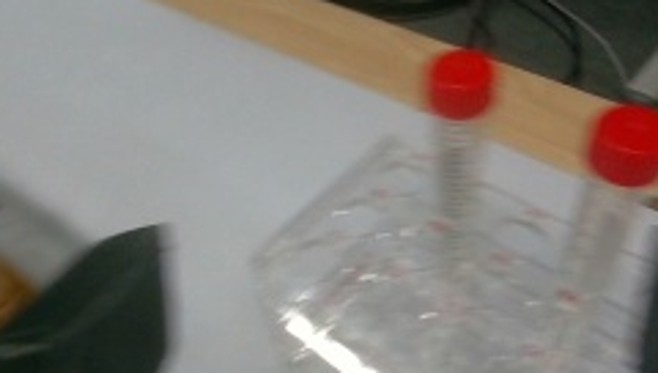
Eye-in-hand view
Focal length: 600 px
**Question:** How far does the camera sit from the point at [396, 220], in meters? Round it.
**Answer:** The camera is 0.21 meters from the point at [396, 220].

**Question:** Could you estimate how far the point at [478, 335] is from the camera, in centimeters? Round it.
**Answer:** 17 centimeters.

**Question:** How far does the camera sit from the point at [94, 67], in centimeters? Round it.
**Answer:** Looks like 42 centimeters.

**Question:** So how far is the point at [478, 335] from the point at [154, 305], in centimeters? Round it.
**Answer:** It comes to 12 centimeters.

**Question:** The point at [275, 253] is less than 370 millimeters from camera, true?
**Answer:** yep

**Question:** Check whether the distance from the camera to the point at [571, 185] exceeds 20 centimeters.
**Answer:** yep

